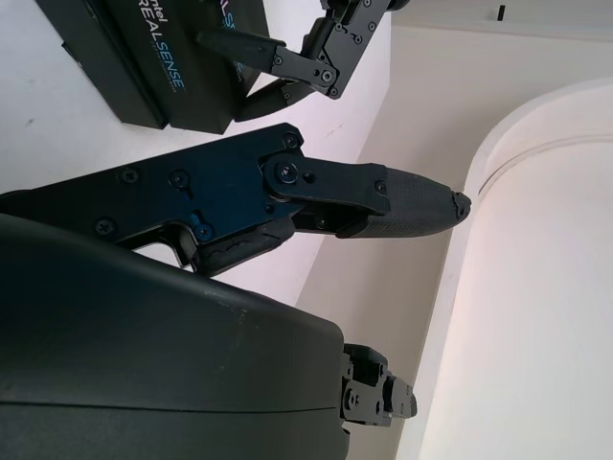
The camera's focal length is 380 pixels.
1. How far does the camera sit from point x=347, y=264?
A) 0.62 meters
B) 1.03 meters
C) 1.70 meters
B
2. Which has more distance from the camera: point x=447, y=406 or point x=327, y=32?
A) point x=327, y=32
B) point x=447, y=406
B
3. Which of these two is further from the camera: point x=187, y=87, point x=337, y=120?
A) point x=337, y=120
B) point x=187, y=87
A
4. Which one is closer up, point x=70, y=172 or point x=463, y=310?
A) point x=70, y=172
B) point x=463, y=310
A
